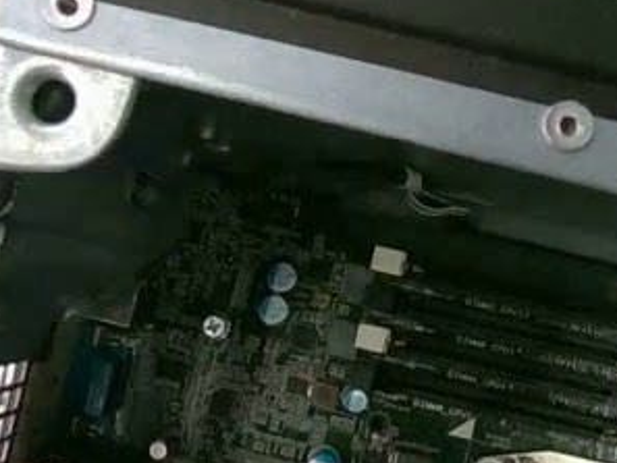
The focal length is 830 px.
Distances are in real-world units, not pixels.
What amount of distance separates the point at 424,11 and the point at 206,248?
0.157 metres

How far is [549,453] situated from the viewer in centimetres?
22.0

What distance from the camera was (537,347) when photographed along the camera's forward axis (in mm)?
222

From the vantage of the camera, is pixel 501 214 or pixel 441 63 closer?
pixel 441 63

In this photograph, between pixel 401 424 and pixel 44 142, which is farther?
pixel 401 424

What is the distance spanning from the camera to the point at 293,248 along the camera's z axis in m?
0.228

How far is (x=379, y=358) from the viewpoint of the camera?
0.220 m

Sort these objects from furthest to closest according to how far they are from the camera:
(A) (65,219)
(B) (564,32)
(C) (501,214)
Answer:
(C) (501,214)
(A) (65,219)
(B) (564,32)

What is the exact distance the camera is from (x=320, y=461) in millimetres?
214

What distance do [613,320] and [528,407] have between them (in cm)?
3.4

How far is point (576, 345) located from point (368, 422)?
6.1cm

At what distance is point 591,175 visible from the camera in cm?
7.9

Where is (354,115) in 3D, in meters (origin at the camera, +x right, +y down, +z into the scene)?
(0.004, -0.011, 0.080)

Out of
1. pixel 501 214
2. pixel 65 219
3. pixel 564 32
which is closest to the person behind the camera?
pixel 564 32

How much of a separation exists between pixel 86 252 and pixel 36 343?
0.201 ft

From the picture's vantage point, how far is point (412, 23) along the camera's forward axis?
7.9 cm

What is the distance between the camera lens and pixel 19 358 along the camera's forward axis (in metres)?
0.183

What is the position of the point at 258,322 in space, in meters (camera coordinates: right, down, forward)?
(-0.013, 0.025, 0.227)

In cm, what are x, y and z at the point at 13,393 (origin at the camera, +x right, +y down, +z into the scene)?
(-6.6, 3.6, 18.6)

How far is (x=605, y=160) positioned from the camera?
0.079 meters

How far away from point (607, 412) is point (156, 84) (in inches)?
7.10

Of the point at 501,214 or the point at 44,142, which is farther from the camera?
the point at 501,214

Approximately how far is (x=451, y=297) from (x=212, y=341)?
6.6 cm
